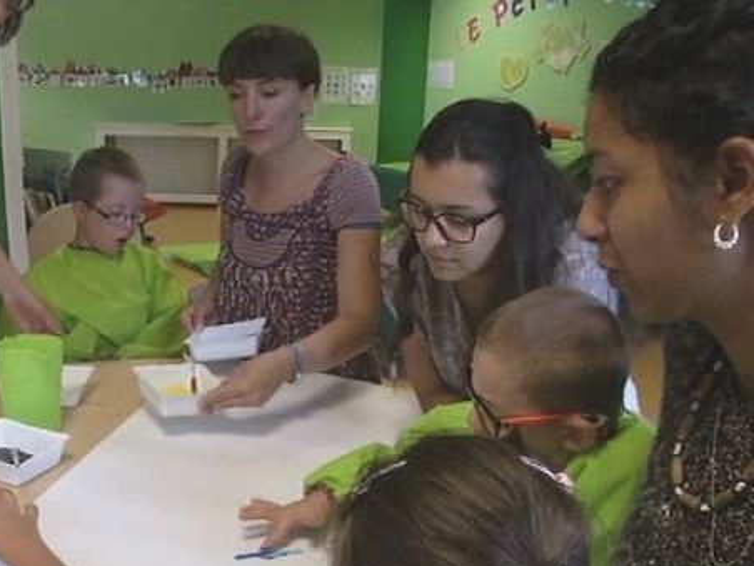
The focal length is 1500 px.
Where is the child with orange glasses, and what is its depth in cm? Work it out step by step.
Position in the image: (524, 411)
Edge pixels: (241, 515), (628, 374)
Span in pixels = sqrt((628 - 241)^2 + (515 - 374)^2) = 412 px
Physical span: about 45.4 cm
Depth = focal length * physical span / span in pixels = 1500 * 45.4 / 412 = 165.3 cm
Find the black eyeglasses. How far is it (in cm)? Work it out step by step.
Position in the image: (441, 219)
Edge pixels: (399, 209), (476, 227)
Span in pixels = sqrt((476 - 399)^2 + (227 - 209)^2) = 79 px
Physical span: about 10.2 cm
Depth = focal length * physical span / span in pixels = 1500 * 10.2 / 79 = 193.7 cm
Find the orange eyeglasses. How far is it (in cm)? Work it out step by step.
Position in the image: (522, 419)
Edge pixels: (476, 411), (604, 423)
Span in pixels = sqrt((604 - 476)^2 + (423 - 411)^2) = 129 px
Physical span: about 14.2 cm
Depth = focal length * physical span / span in pixels = 1500 * 14.2 / 129 = 165.1 cm
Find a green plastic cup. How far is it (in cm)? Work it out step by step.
Position in the image: (30, 379)
Edge pixels: (22, 334), (39, 426)
Span in pixels = sqrt((39 - 22)^2 + (426 - 334)^2) = 94 px
Physical span: about 12.2 cm
Depth = focal length * physical span / span in pixels = 1500 * 12.2 / 94 = 194.7 cm
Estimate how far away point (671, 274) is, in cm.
133.6
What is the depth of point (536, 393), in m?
1.641
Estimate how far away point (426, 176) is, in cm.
195.1
